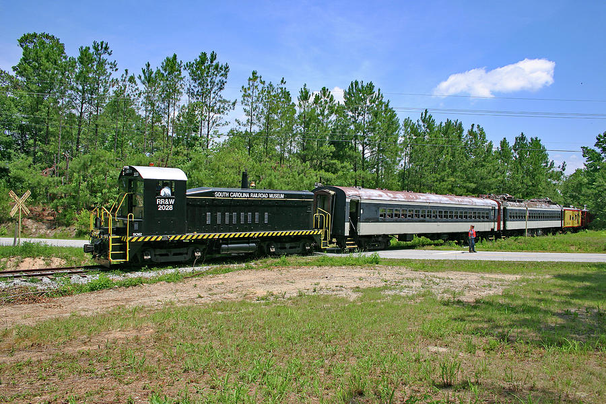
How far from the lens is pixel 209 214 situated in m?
17.7

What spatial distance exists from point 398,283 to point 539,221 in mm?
33991

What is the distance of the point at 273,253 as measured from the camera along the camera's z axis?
20375 mm

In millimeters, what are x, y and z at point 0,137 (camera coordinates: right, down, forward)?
(-28809, -6185, 37750)

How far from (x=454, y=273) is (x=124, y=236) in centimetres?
1321

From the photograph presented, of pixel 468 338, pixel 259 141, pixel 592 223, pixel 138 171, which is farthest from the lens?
pixel 592 223

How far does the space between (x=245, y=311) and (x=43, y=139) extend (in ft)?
129

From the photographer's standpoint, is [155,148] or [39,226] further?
[155,148]

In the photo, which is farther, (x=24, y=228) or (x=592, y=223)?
(x=592, y=223)

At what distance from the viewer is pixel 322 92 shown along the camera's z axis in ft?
124

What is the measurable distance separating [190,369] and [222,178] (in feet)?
73.6

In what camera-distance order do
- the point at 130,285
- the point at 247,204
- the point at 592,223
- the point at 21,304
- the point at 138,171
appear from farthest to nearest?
the point at 592,223, the point at 247,204, the point at 138,171, the point at 130,285, the point at 21,304

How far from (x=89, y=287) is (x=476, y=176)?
48.9 metres

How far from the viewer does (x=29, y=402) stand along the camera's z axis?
4.64m

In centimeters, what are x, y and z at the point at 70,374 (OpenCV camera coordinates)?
(-321, 239, 548)

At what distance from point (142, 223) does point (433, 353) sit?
1240 cm

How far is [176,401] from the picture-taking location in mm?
4629

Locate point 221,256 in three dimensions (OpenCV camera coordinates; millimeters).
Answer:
(-4097, 2748, 19859)

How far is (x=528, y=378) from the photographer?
527 centimetres

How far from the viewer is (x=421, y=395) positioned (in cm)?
479

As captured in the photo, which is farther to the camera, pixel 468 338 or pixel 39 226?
pixel 39 226

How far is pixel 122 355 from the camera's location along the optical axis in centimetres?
621

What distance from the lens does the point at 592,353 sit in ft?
20.6
